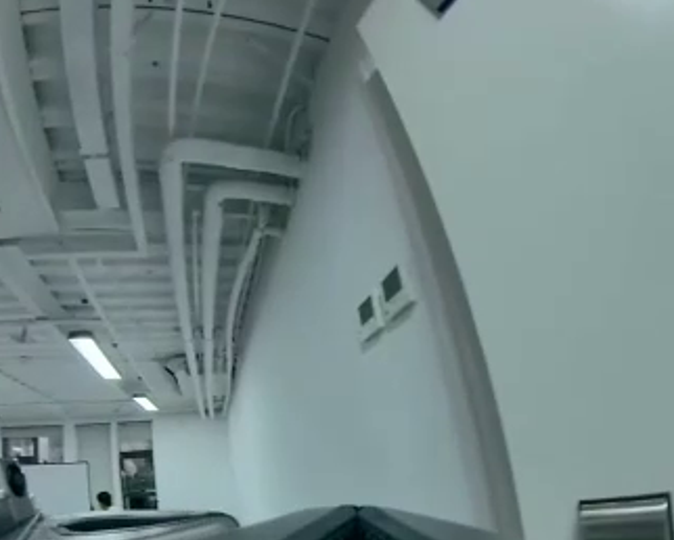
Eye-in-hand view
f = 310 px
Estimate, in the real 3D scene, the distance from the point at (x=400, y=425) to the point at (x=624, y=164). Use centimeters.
Roughly 50.0 cm
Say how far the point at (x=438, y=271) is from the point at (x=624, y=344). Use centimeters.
Roughly 31.3 cm
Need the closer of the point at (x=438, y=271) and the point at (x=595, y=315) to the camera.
The point at (x=595, y=315)
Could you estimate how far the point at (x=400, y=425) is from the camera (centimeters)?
Roughly 50.7 cm
